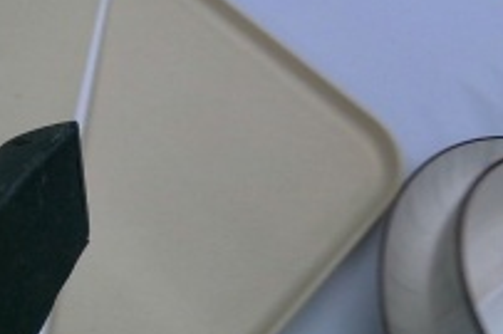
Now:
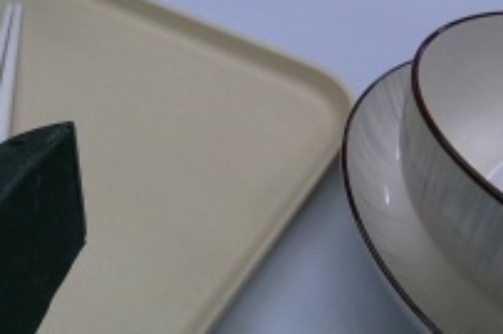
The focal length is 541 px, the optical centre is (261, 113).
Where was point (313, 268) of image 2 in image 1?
[338, 317]
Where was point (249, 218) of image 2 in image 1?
[293, 262]
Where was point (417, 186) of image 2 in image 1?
[442, 303]
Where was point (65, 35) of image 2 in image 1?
[154, 28]
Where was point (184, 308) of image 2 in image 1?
out of view
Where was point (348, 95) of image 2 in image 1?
[400, 158]
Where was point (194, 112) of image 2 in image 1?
[261, 140]
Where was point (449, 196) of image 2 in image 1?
[466, 333]
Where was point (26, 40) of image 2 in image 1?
[119, 28]
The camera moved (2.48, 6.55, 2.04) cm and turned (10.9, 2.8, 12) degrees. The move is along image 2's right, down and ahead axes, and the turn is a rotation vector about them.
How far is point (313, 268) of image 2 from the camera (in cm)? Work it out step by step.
Same point in image 1: (338, 317)
Lens distortion: small
Without the rotation = (338, 317) rotated by (-10.9, -2.8, -12) degrees = (373, 422)
Shift in y = 422 − 268 = 154 px
Pixels from centre = 422 − 113 = 309 px
Depth = (focal length × move down − pixels from centre × move ahead) ÷ shift = (541 × 6.55 − 309 × 2.04) ÷ 154 = (3543.55 − 630.36) ÷ 154 = 2913.19 ÷ 154 = 18.9 cm
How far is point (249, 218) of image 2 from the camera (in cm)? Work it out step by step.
Same point in image 1: (293, 262)
Lens distortion: small
Without the rotation = (293, 262) rotated by (-10.9, -2.8, -12) degrees = (312, 371)
Shift in y = 371 − 218 = 153 px
Pixels from centre = 371 − 113 = 258 px
Depth = (focal length × move down − pixels from centre × move ahead) ÷ shift = (541 × 6.55 − 258 × 2.04) ÷ 153 = (3543.55 − 526.32) ÷ 153 = 3017.23 ÷ 153 = 19.7 cm
